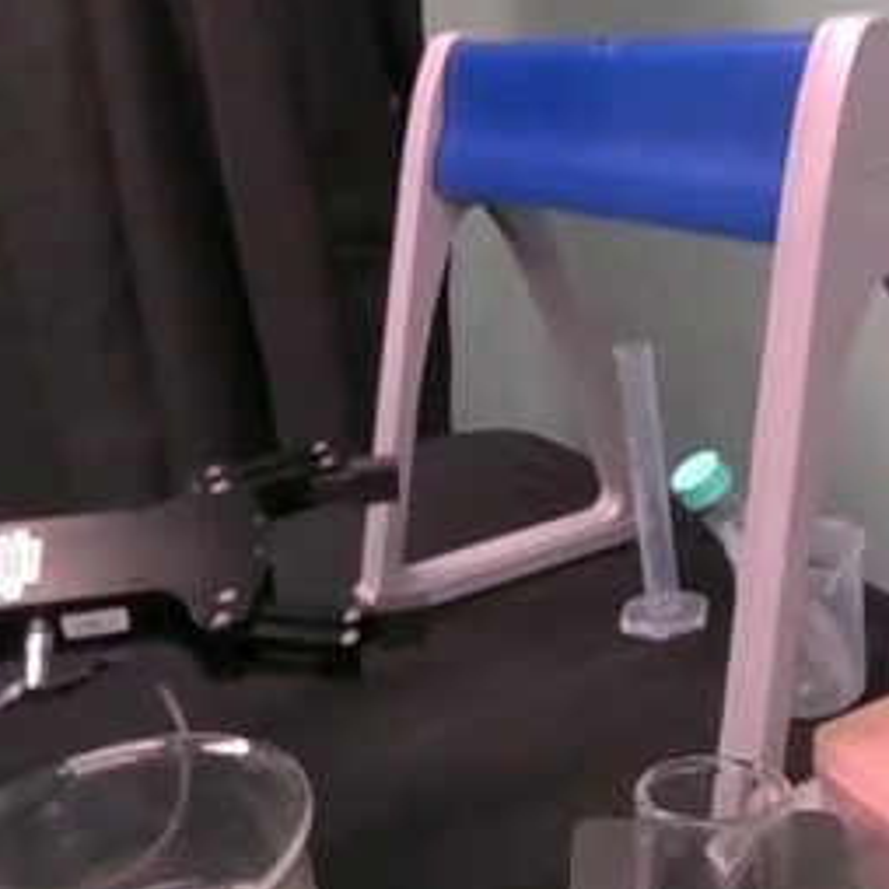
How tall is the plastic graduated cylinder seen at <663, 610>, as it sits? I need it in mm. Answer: approximately 127mm
